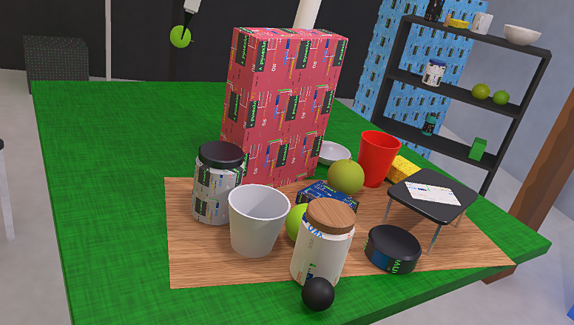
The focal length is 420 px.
<question>Find the distance between the ball near 318,294 and the can near 392,249. In centimetres, please. Just the number.</question>
<answer>16.6</answer>
<question>Work out how far the cup near 376,156 is from the camera's viewpoint. In centimetres, please. Just the number.</question>
<answer>81.4</answer>
<question>How far away does pixel 507,288 sit from the point where this was shot in centimetres? Just the number.</question>
<answer>212.1</answer>
<question>What's the range from the camera to the can near 392,249 in centimetres? Just the number.</question>
<answer>63.0</answer>
<question>what is distance of the box near 280,100 to the camera
In centimetres, please. Just the number.</question>
<answer>68.2</answer>
